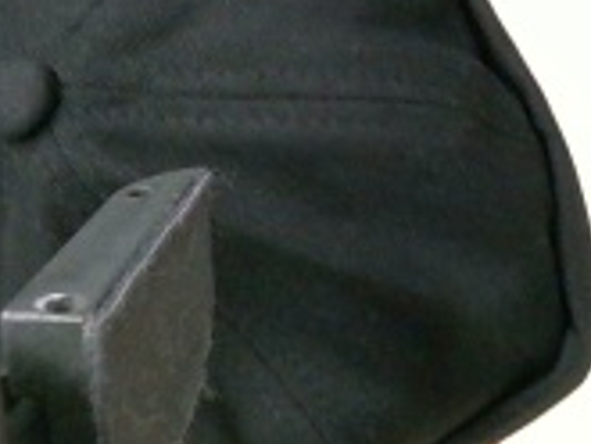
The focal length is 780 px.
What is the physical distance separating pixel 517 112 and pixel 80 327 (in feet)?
0.44

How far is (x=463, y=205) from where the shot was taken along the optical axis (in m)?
0.16

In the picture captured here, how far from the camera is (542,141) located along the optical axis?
0.18m

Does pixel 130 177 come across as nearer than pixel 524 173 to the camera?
Yes

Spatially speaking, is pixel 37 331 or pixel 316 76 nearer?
pixel 37 331

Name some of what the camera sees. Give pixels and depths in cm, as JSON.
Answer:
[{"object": "black cap", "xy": [248, 198], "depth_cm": 15.4}]

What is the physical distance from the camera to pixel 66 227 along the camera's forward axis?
0.504 feet

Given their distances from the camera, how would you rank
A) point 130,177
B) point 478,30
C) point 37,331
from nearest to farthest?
point 37,331 → point 130,177 → point 478,30

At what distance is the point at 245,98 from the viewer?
15.4cm

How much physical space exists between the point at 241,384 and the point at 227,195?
0.138ft

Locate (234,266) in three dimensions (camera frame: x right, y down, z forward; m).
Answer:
(-0.012, 0.009, 0.158)

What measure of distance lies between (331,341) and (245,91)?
5.5 cm

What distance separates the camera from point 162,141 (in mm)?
153

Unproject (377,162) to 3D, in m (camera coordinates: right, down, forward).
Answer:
(0.017, -0.012, 0.156)

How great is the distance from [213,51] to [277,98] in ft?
0.05

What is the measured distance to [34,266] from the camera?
0.16 metres

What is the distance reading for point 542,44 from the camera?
48.4 centimetres

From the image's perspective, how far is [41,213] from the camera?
0.15 metres
